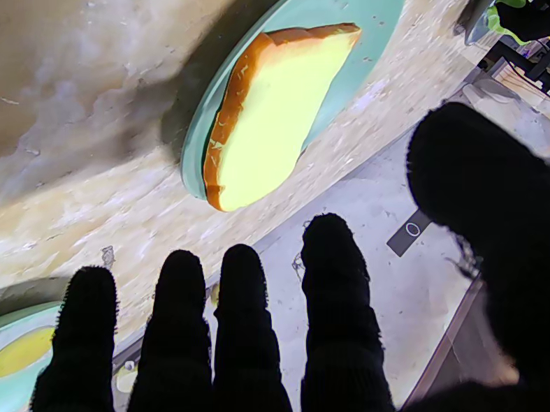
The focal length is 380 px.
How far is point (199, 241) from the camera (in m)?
0.396
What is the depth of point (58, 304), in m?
0.226
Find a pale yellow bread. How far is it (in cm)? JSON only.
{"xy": [291, 62], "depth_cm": 20.6}
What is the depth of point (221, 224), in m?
0.406
